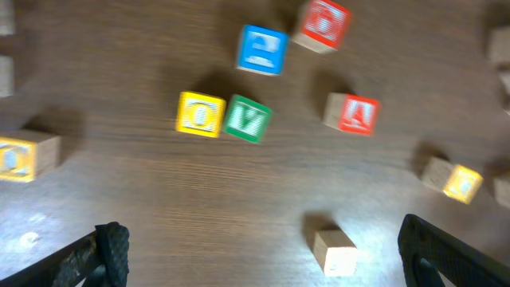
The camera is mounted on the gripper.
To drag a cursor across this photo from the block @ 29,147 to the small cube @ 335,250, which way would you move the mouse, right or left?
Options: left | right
right

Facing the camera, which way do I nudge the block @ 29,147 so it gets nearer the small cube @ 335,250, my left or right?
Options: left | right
left

